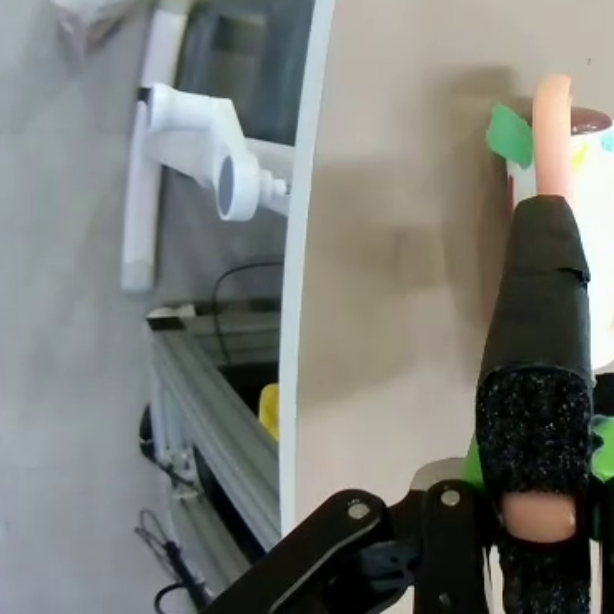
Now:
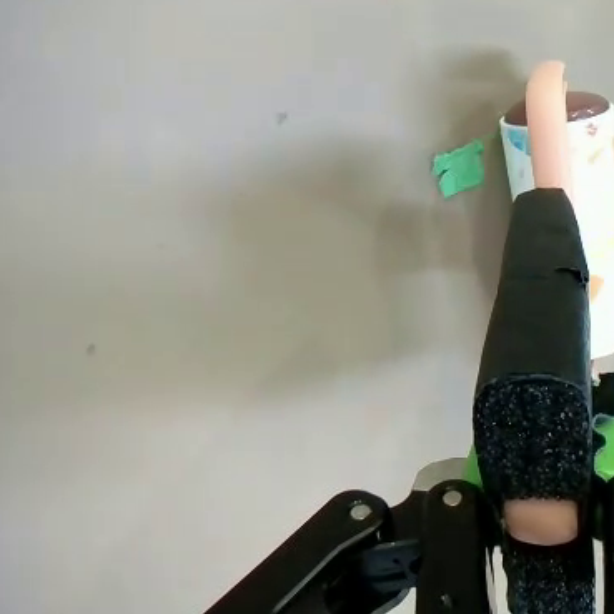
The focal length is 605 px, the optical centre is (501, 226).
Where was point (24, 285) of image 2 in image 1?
[435, 181]
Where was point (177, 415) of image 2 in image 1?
hidden
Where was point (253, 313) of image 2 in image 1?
hidden
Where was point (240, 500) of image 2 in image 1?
hidden
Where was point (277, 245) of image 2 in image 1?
hidden
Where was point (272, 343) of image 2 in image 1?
hidden
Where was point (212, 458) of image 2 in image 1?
hidden
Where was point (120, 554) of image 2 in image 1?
[463, 414]
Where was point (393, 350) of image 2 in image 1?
out of view
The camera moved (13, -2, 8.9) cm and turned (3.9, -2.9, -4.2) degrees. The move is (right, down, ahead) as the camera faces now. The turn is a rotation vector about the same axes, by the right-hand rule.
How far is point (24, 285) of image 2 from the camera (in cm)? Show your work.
Same point in image 1: (435, 181)
Lens distortion: too large to triangulate
Depth ≈ 13.9 cm
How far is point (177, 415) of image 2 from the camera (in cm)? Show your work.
Same point in image 1: hidden, so can't triangulate
Depth ≈ 17.7 cm
